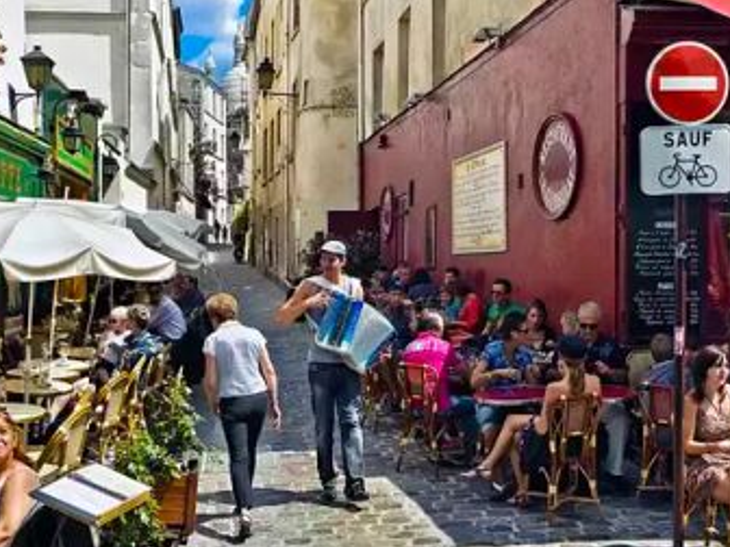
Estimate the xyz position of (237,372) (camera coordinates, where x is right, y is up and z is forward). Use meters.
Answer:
(-0.84, -0.65, 6.66)

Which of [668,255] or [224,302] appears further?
[668,255]

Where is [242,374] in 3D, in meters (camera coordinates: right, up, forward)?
(-0.81, -0.66, 6.67)

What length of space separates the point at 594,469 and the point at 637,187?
256cm

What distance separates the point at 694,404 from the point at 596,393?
0.86 m

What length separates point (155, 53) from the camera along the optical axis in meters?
26.8

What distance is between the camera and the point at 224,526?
22.6ft

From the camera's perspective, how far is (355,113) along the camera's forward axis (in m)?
26.4

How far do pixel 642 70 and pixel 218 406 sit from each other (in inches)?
175

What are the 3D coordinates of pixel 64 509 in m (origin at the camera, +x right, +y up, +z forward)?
(-1.22, -0.95, 4.09)

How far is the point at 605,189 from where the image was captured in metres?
8.79

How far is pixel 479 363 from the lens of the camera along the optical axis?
28.2 feet

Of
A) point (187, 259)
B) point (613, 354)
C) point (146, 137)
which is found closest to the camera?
point (613, 354)

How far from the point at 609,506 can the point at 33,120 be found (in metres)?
11.3

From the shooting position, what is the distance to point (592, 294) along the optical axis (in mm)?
9114

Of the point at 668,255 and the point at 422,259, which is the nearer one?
the point at 668,255

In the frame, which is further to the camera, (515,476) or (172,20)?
(172,20)

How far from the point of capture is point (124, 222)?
36.3ft

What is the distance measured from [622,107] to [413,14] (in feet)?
32.4

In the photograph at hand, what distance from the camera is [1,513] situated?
421 centimetres

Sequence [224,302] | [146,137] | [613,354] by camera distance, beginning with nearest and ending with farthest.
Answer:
[224,302], [613,354], [146,137]

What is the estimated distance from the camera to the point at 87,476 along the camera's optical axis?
4.55 m

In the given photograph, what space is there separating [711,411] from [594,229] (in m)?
3.04
